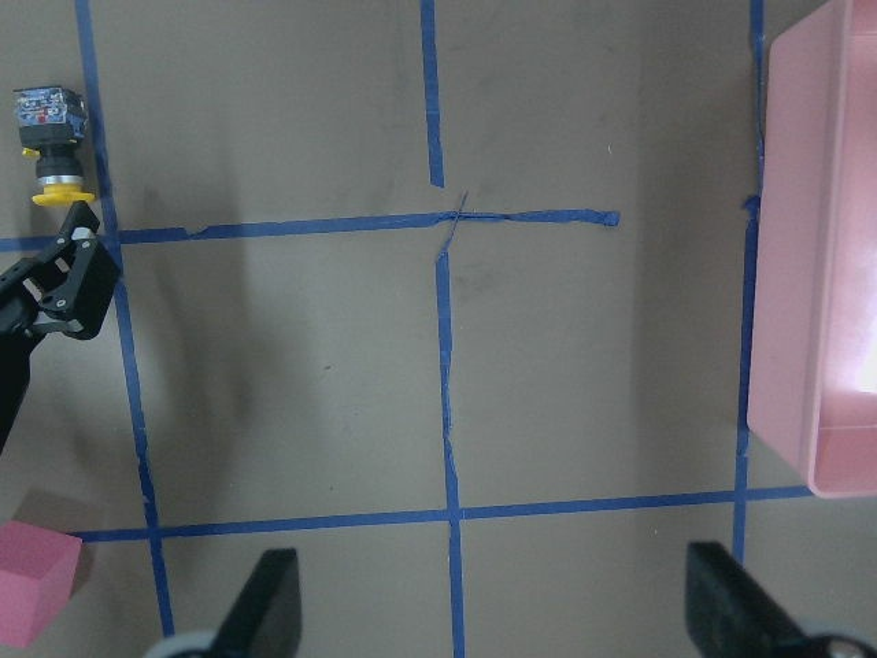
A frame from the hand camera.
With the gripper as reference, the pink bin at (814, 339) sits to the right.
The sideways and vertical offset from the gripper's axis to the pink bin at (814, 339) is 8.7 inches right and 1.1 inches up.
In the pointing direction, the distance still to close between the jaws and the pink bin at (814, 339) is 9.7 inches.
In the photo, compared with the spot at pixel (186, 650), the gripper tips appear higher.
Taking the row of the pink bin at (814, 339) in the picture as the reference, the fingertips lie below it.
